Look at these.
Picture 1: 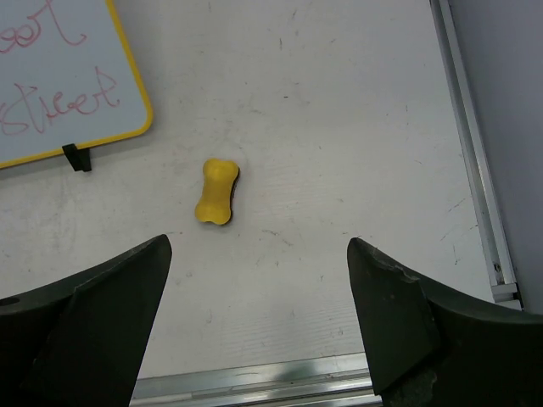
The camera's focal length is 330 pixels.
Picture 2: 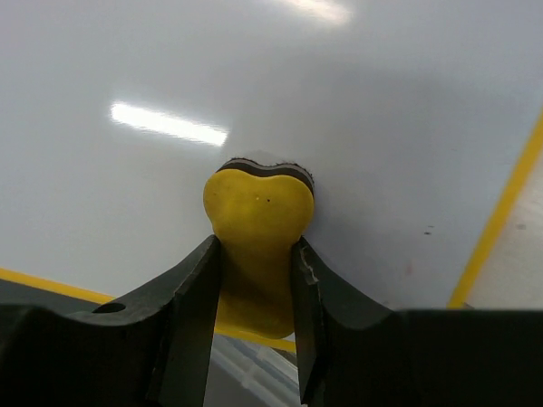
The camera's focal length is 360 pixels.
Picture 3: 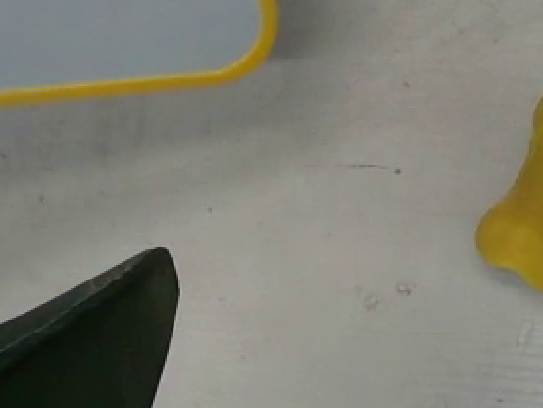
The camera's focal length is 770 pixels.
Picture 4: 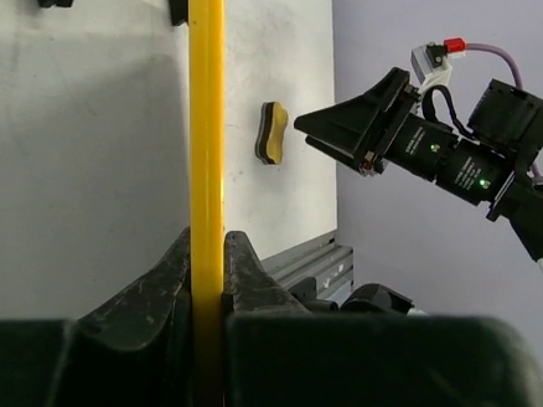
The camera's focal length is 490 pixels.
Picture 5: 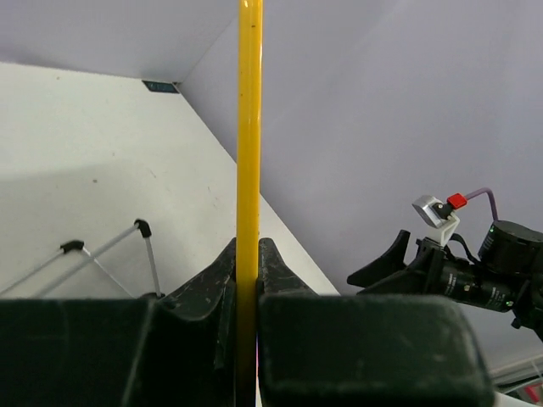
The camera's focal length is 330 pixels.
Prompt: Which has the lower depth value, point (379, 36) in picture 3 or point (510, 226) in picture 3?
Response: Point (510, 226) in picture 3

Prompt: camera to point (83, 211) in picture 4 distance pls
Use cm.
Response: Roughly 33.0 cm

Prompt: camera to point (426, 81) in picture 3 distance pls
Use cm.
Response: Roughly 30.6 cm

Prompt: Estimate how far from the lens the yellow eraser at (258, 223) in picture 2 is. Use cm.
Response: Roughly 12.7 cm

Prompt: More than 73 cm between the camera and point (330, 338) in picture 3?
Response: No

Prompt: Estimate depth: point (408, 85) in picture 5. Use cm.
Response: Roughly 69.0 cm

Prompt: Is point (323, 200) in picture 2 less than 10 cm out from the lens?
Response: No

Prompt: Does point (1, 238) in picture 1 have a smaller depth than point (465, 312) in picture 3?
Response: No

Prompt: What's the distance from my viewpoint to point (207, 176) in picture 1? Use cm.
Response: Roughly 37.2 cm

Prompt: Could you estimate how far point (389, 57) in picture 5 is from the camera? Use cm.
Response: Roughly 69.2 cm

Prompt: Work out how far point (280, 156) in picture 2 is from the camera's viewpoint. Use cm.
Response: Roughly 17.4 cm

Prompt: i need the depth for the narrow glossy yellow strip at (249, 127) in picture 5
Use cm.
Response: Roughly 9.1 cm

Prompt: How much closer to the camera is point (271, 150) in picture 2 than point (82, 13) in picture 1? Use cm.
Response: 13.9 cm

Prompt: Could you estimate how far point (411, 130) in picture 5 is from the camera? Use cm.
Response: Roughly 71.0 cm

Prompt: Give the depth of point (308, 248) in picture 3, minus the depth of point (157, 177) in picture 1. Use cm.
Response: -6.0 cm

